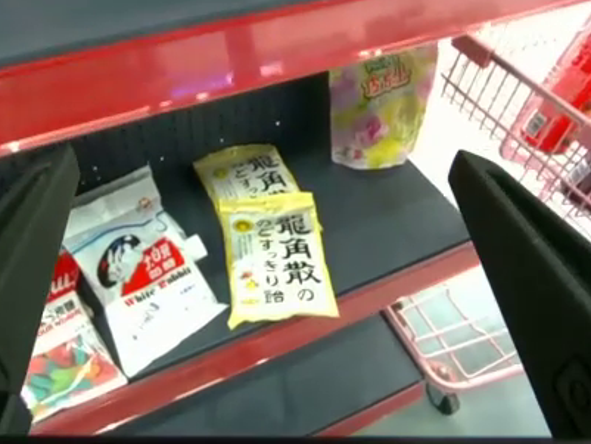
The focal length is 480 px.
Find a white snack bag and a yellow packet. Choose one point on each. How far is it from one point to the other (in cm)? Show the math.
White snack bag: at (128, 245), depth ≈ 59.4 cm
Yellow packet: at (279, 273), depth ≈ 59.5 cm
Offset in the image plane ≈ 18.8 cm
Depth offset = 59.5 - 59.4 = 0.1 cm
Total distance = sqrt(offset in the image plane^2 + depth offset^2) = sqrt(18.8^2 + 0.1^2) = 18.8 cm
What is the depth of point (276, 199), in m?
0.68
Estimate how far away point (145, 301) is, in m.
0.56
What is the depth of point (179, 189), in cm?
71.7
